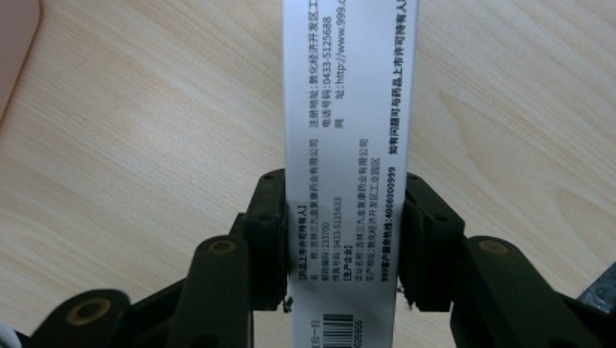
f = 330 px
From the camera's viewpoint, is the box at (350, 130) closer in than point (174, 112)? Return a boolean.
True
Give me the depth of point (60, 188).
Approx. 7.0 inches.
At what distance from the camera does point (69, 144) appear?
Approx. 6.7 inches.
Please determine how far apart point (23, 106) and the box at (350, 130) are.
Approx. 7.1 inches.
Compared with point (284, 263), is point (23, 106) farther from the camera? Return a boolean.
True
